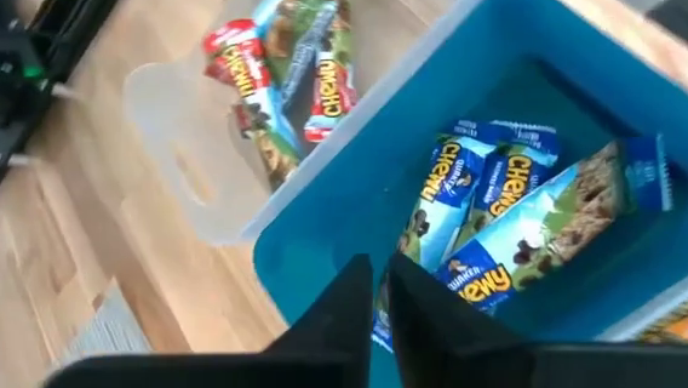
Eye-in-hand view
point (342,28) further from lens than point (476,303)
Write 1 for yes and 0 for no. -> 1
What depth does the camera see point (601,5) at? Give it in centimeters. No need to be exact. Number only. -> 21
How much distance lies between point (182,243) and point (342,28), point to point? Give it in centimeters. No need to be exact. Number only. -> 21
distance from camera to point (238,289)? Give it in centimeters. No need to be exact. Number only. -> 30
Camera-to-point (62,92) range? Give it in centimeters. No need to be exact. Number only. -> 42
